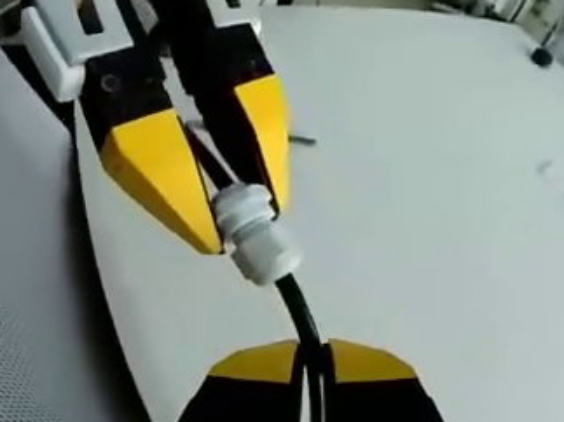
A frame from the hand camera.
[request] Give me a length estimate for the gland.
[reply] 3.2 cm.
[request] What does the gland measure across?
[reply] Around 1.9 cm across.
